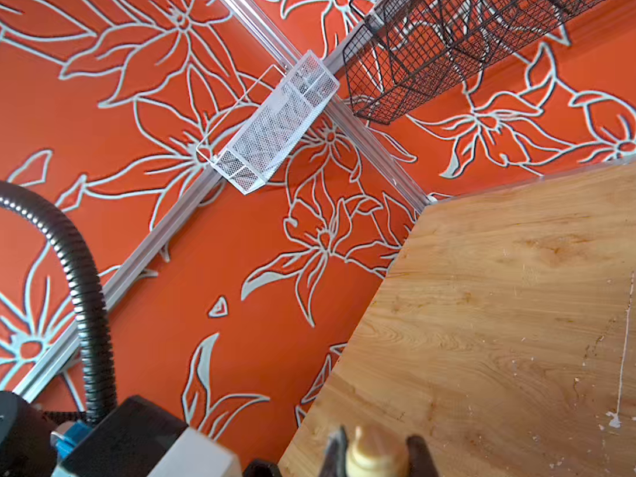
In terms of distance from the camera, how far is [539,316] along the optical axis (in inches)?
19.42

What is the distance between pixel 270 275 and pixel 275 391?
0.23 metres

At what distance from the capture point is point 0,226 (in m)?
0.70

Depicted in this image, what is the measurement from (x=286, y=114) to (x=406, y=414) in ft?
1.76

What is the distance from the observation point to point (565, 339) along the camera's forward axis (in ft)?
1.45

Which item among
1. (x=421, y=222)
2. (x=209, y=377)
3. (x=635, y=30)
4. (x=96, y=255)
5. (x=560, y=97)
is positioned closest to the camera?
(x=635, y=30)

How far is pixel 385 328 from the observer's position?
778mm

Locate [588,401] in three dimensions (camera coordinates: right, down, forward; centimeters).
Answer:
(28.7, 16.2, 37.7)

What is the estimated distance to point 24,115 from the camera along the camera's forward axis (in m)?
0.72

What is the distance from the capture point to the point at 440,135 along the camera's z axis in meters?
0.80

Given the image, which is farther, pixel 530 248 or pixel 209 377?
pixel 209 377

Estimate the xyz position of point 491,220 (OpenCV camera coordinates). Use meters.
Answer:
(0.336, -0.032, 0.711)

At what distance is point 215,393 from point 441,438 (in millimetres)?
460

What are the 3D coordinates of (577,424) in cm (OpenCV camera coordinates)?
(27.2, 18.2, 37.4)

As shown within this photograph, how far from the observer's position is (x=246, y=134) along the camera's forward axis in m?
0.72

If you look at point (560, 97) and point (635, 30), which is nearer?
point (635, 30)

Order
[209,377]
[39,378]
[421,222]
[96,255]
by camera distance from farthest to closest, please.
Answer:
[421,222]
[209,377]
[96,255]
[39,378]

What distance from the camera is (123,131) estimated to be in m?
0.77

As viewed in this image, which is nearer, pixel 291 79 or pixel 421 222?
pixel 291 79

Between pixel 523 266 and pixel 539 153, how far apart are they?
0.22 m

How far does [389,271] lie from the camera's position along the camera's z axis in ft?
3.19

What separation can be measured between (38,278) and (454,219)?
75.4 centimetres

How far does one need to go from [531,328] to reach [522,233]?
186 millimetres
